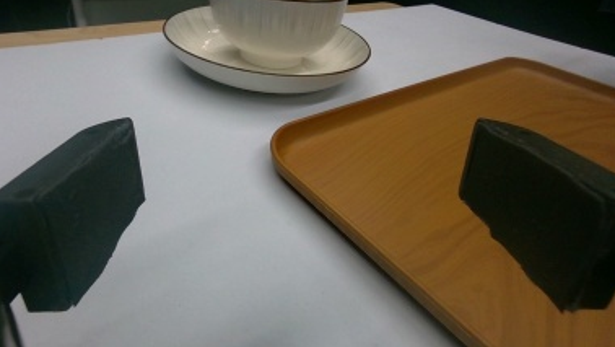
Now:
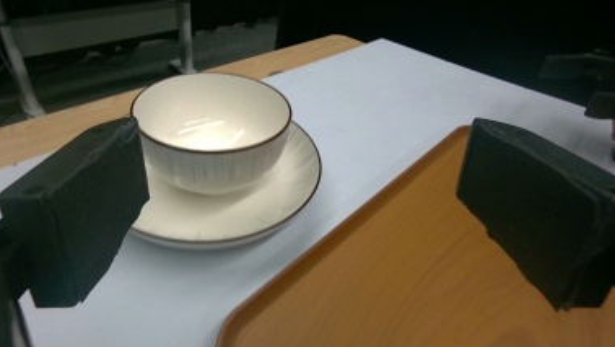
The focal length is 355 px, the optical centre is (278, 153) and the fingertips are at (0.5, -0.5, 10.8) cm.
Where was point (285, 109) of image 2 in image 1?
out of view
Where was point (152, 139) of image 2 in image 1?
out of view
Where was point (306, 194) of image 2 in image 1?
[356, 63]
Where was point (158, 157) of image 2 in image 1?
[230, 5]
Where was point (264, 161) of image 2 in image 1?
[322, 23]
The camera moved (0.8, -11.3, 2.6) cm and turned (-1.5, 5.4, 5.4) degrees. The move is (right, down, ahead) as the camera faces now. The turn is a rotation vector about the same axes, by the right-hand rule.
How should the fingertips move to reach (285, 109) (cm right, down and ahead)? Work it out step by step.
Same point in image 1: out of view, so can't triangulate
Estimated depth ≈ 27.7 cm
Right of the camera = (x - centre x) · depth / focal length = (285 - 278) · 27.7 / 355 = 0.5 cm
Down from the camera = (y - centre y) · depth / focal length = (109 - 153) · 27.7 / 355 = -3.4 cm
From the fingertips = (right, down, depth) - fingertips = (0.5, -3.4, 27.7) - (0.5, -0.5, 10.8) = (0.0, -2.9, 16.9) cm
If I closed now, would that point be between the fingertips? no
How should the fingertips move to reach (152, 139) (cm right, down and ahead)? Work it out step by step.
Same point in image 1: out of view, so can't triangulate
Estimated depth ≈ 22.2 cm
Right of the camera = (x - centre x) · depth / focal length = (152 - 278) · 22.2 / 355 = -7.9 cm
Down from the camera = (y - centre y) · depth / focal length = (139 - 153) · 22.2 / 355 = -0.9 cm
From the fingertips = (right, down, depth) - fingertips = (-7.9, -0.9, 22.2) - (0.5, -0.5, 10.8) = (-8.4, -0.4, 11.4) cm
If I closed now, would that point be between the fingertips? no
